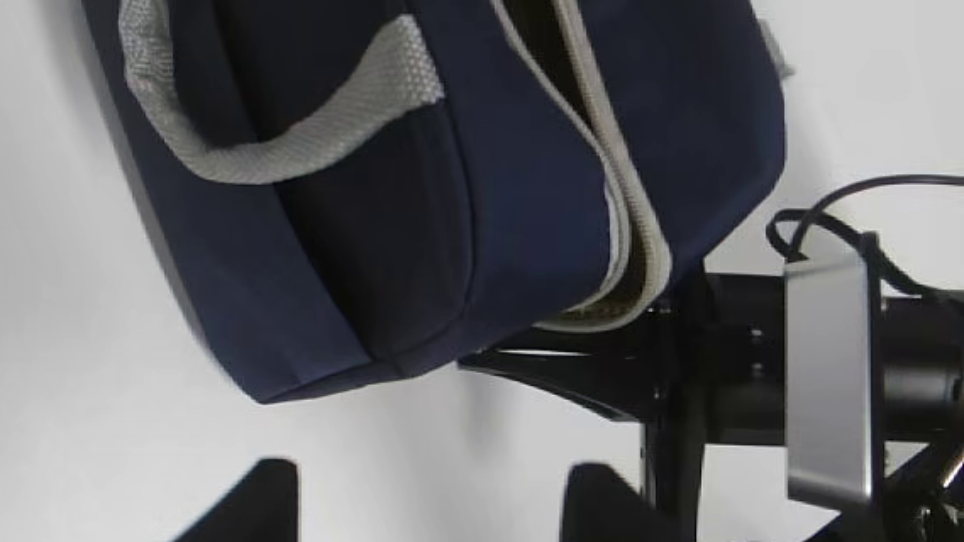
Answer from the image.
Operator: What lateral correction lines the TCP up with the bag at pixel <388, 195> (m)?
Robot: 0.012 metres to the left
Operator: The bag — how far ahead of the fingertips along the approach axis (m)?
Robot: 0.112 metres
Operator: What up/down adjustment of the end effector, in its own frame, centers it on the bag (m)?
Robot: 0.025 metres up
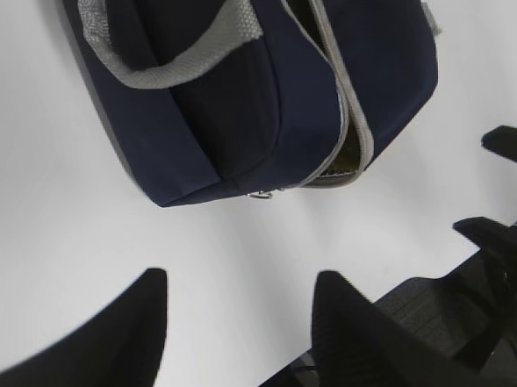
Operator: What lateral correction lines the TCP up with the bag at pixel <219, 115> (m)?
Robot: 0.012 metres to the left
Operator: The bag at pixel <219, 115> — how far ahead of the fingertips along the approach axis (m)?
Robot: 0.123 metres
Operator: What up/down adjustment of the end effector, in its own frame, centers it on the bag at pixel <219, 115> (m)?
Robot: 0.031 metres up
